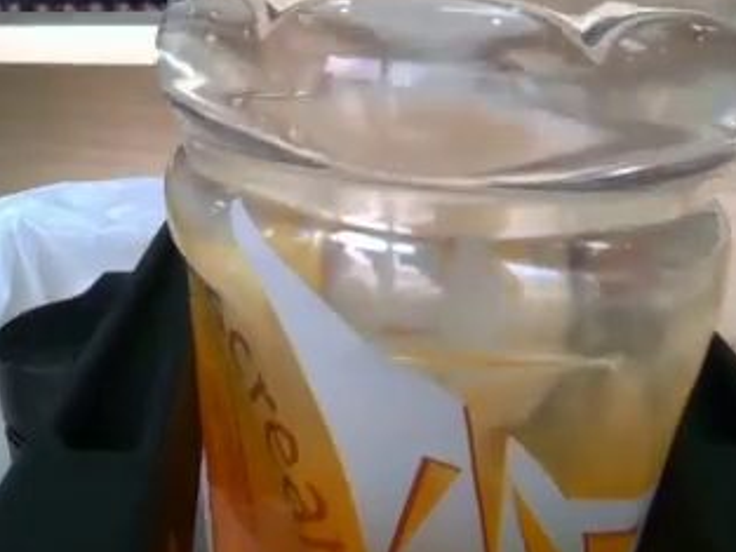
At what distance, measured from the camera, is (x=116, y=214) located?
0.230 metres

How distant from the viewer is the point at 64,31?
33.7 cm

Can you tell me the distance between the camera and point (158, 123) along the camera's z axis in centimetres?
45.0

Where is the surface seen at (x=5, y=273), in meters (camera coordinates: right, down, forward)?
(-0.113, -0.001, 0.233)

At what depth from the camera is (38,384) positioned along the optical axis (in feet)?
0.456

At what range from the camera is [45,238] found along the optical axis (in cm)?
23.2

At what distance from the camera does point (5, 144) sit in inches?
18.88

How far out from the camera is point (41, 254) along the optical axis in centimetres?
23.4

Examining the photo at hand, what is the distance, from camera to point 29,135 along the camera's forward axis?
1.550 ft
